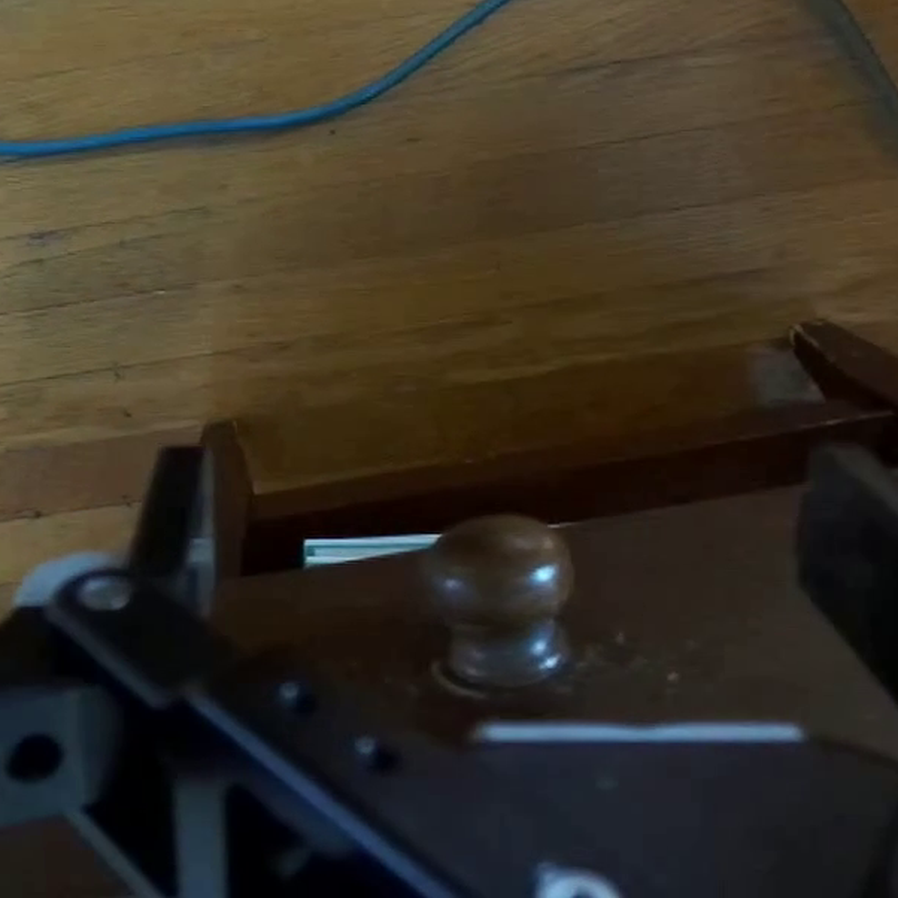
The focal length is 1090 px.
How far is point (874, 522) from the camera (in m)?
0.140
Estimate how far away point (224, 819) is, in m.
0.098
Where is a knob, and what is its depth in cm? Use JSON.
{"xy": [500, 557], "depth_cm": 19.5}
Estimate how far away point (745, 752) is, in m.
0.094
